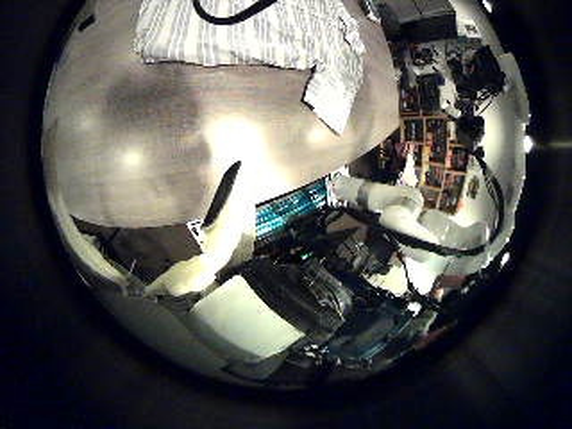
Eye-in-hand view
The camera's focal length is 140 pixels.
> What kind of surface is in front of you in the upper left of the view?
It is a smooth, light wood-look tabletop with bright reflections on it.
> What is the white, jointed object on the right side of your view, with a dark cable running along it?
It looks like a robot arm.
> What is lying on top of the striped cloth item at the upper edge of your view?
A dark, curved, cable-like object appears over it.
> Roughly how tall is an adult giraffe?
About 5 metres
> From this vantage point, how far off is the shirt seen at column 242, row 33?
22 cm.
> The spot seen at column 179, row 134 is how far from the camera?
19 cm.
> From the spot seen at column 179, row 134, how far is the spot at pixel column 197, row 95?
8 cm.
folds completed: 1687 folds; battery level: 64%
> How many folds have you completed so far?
1687 folds
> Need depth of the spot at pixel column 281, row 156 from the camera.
30 cm.
